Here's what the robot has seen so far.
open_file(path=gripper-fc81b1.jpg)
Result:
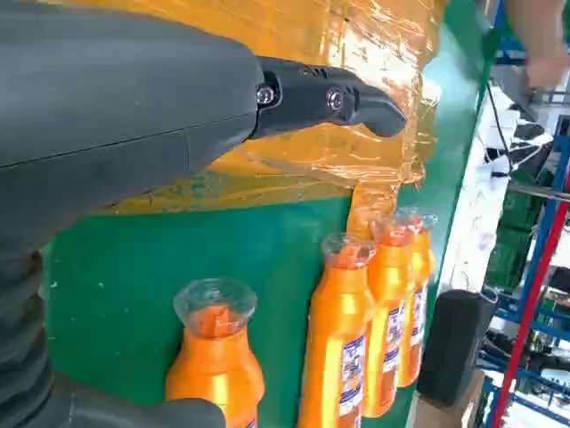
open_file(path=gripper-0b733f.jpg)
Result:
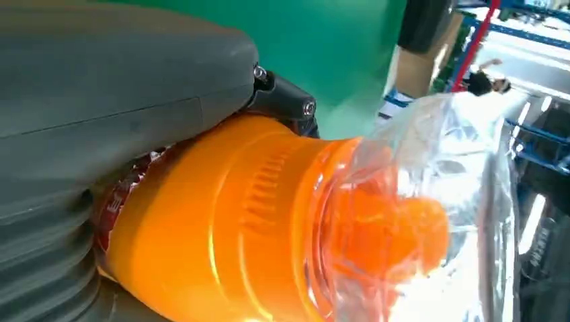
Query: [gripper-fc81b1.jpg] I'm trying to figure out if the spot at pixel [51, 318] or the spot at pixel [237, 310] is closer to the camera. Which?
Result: the spot at pixel [51, 318]
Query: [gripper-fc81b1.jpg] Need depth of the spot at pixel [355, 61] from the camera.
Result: ~409 mm
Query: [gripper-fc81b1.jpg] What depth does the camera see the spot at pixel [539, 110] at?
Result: ~3524 mm
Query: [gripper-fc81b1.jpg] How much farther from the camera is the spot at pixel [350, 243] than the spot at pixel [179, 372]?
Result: ~125 mm
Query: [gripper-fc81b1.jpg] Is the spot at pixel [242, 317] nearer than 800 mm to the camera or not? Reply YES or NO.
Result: YES
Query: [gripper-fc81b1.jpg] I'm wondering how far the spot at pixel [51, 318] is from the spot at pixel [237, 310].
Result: ~128 mm
